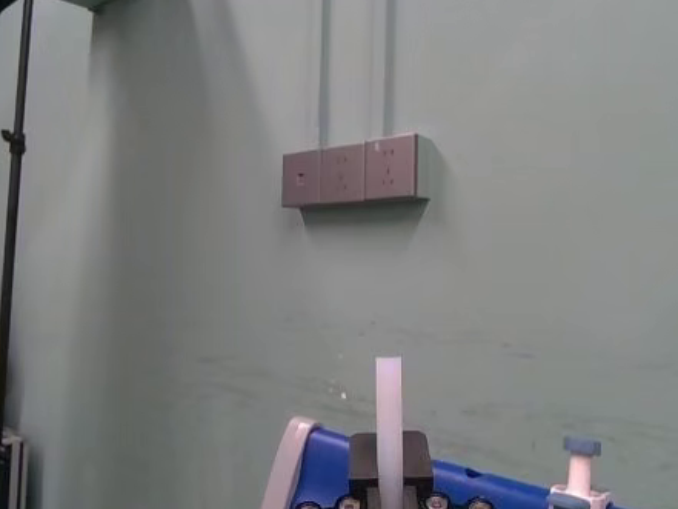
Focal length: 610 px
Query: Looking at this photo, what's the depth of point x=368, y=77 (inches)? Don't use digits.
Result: Thirty-six inches.
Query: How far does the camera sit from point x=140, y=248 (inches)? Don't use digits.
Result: Fifty-three inches.
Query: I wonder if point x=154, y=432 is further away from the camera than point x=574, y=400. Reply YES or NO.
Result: YES.
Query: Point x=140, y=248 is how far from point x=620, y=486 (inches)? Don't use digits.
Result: Forty-one inches.
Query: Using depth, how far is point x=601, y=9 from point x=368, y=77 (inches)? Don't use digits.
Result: Fourteen inches.
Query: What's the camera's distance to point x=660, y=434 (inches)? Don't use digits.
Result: Twenty-five inches.
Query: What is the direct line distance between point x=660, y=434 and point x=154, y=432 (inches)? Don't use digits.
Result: Thirty-nine inches.
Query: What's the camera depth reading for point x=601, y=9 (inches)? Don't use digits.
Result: Twenty-seven inches.
